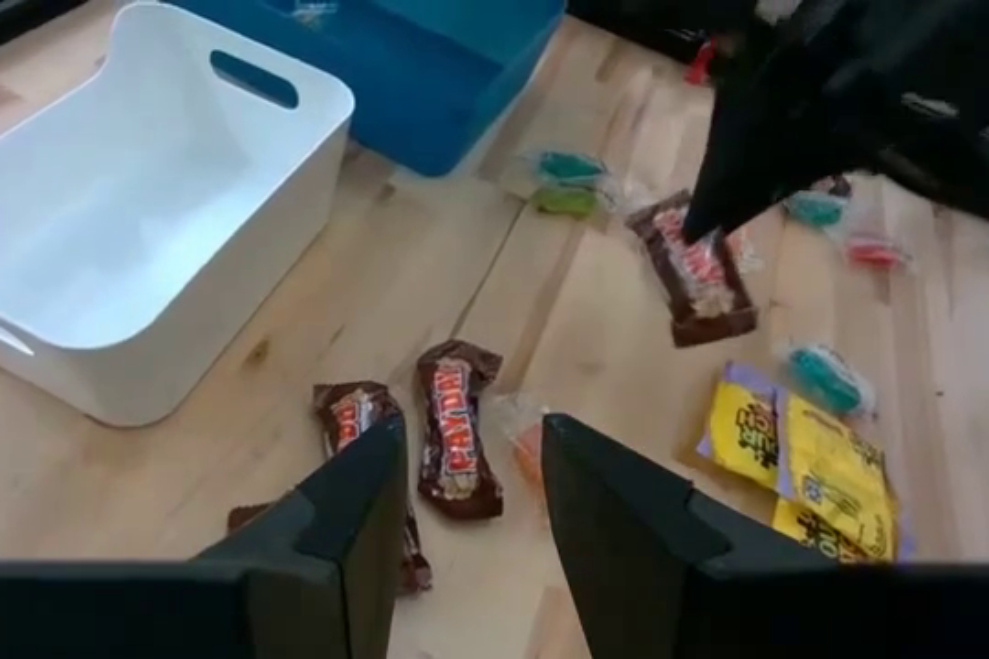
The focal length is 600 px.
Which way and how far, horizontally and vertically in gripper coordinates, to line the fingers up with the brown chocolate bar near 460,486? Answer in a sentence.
The in-plane displacement from the gripper axis to the brown chocolate bar near 460,486 amounts to 0.6 cm right and 9.8 cm down.
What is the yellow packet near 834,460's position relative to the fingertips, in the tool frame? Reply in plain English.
20.7 cm right, 11.3 cm down and 17.3 cm forward in the hand's frame.
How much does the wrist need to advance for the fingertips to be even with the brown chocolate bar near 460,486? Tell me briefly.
Close to 12.9 cm.
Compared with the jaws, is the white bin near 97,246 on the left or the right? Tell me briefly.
Going by the photo, left.
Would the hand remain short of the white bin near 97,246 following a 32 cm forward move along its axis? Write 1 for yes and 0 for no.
0
